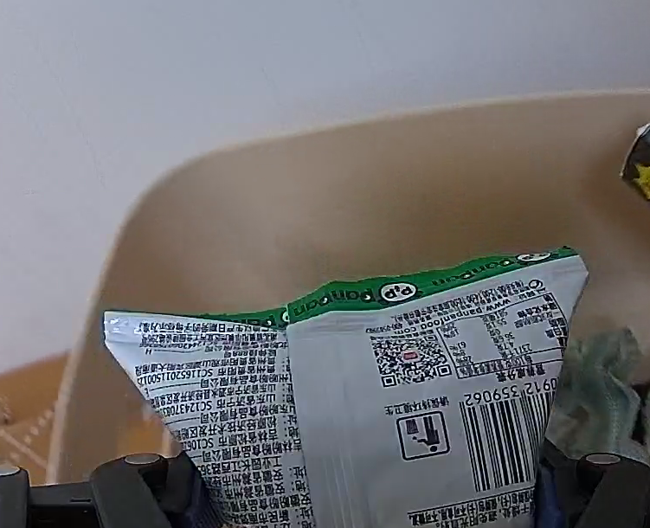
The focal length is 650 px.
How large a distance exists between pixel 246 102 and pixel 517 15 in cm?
11.5

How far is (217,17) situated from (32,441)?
250 millimetres

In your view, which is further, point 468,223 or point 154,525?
point 468,223

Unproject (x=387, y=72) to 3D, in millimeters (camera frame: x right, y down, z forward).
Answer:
(24, -78, 253)

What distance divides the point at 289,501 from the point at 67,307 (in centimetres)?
25.2

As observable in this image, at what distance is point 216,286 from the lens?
10.37 inches

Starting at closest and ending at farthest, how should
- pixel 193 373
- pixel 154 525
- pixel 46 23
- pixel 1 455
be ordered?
1. pixel 154 525
2. pixel 193 373
3. pixel 46 23
4. pixel 1 455

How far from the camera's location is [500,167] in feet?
0.759

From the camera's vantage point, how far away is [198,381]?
0.118 m

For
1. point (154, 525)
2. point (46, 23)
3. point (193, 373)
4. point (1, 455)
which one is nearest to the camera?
point (154, 525)

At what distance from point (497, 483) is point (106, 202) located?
22.6cm

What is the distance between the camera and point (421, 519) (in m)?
0.109

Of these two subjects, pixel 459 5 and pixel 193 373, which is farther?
pixel 459 5

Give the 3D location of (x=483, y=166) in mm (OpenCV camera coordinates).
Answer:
(58, -36, 232)

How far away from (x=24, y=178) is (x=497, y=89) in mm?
209

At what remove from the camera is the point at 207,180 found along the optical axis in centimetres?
23.6

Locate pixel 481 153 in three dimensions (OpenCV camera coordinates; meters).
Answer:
(0.056, -0.041, 0.228)

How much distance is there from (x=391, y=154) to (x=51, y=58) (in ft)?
0.449

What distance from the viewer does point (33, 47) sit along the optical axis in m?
0.220

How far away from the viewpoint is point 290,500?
0.111m

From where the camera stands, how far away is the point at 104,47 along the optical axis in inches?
8.93

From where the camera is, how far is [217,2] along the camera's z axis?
0.223 metres

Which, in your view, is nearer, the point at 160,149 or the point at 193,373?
the point at 193,373
